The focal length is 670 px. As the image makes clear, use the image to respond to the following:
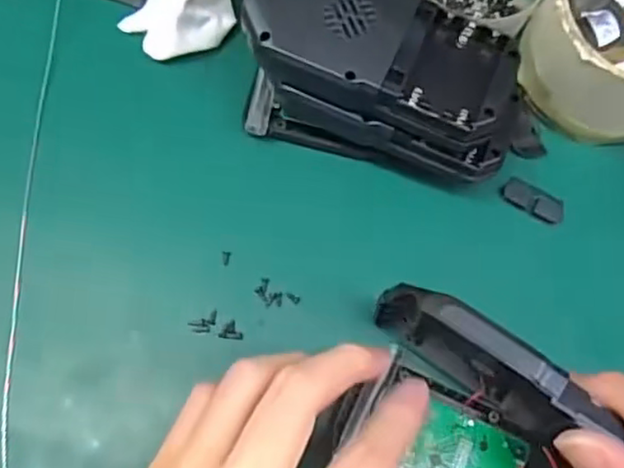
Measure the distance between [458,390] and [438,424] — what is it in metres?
0.017

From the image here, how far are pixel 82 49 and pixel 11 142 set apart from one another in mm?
64

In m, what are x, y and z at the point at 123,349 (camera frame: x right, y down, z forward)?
(-0.081, 0.050, 0.287)

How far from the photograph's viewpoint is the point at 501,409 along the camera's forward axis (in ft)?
0.899

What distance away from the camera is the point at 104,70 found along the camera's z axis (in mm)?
322

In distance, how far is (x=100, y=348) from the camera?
0.287 metres

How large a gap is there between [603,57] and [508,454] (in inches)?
6.57

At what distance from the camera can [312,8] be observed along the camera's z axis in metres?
0.273

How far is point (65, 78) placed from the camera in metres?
0.319

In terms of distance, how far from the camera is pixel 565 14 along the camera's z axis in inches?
11.01

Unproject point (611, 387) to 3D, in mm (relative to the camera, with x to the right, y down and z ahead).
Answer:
(100, 51, 225)

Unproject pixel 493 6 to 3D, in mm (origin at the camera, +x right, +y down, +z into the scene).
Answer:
(94, -118, 341)

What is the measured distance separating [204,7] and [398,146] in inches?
4.64

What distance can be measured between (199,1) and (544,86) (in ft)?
0.554

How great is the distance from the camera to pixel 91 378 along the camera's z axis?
28.3cm

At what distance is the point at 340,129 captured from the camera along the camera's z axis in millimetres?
295

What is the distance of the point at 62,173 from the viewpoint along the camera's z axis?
0.301 metres

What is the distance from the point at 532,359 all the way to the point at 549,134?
0.462ft
